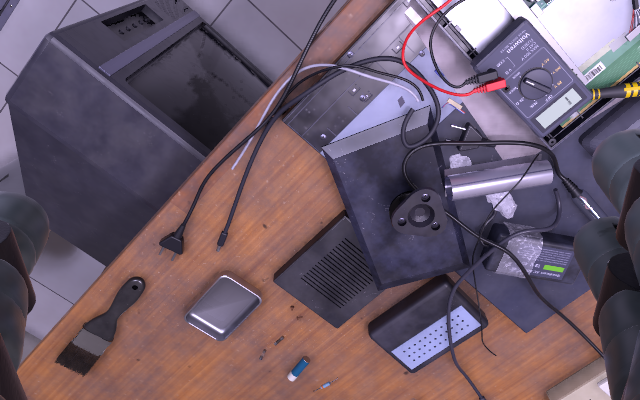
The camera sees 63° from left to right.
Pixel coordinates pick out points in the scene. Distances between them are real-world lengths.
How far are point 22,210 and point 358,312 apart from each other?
2.326ft

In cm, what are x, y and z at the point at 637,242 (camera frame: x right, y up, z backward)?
(5.5, -0.7, -8.9)

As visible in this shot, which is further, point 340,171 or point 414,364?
point 414,364

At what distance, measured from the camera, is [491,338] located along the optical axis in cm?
82.0

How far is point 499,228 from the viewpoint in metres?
0.68

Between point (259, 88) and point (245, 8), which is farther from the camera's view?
point (245, 8)

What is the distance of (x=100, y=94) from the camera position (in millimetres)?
764

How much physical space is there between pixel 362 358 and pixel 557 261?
33.9cm

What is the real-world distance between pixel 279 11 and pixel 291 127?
0.81 metres

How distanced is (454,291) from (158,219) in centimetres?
42.7

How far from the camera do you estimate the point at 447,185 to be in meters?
0.66

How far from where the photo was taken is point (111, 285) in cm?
77.4

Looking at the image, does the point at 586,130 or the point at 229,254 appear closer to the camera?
the point at 586,130

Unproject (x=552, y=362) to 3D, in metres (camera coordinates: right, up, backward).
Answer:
(0.379, -0.265, -0.843)

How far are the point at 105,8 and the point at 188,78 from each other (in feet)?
1.76

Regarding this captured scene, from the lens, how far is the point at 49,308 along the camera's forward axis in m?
1.77

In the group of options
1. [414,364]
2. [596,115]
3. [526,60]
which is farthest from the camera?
[414,364]

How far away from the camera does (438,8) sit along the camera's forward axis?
0.55m

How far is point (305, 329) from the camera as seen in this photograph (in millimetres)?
812

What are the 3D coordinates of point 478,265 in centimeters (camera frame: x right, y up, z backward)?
(22.4, -9.2, -73.1)

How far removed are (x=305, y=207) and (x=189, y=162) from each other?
22.1 centimetres

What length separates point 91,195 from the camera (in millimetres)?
891

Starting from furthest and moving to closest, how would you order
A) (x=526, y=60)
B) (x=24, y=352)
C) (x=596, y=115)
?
(x=24, y=352) > (x=596, y=115) > (x=526, y=60)
